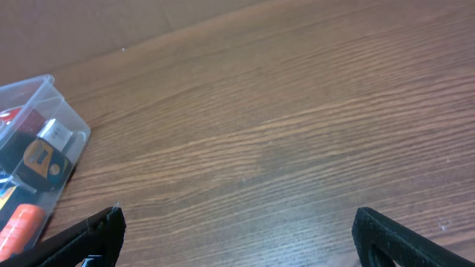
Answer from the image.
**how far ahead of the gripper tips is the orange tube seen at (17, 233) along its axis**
Estimated 4.5 inches.

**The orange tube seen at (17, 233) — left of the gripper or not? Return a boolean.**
True

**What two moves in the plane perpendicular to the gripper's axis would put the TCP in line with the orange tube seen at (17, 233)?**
The gripper should go 9.2 inches to the left and 5.3 inches down.

